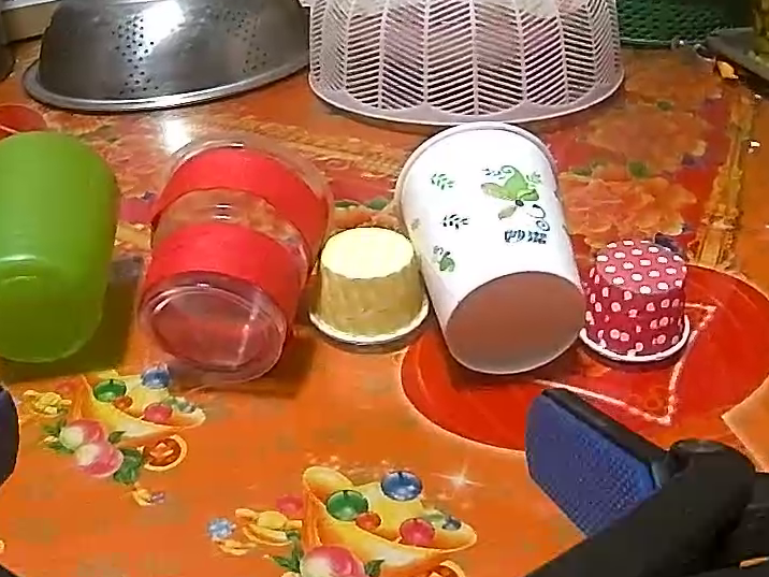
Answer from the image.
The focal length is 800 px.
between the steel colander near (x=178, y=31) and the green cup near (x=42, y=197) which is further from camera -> The steel colander
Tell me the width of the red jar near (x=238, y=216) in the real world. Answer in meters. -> Approximately 0.059 m
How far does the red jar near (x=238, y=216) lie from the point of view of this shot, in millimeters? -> Approximately 286 mm
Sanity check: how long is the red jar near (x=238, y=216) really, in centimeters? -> Approximately 9.2 cm
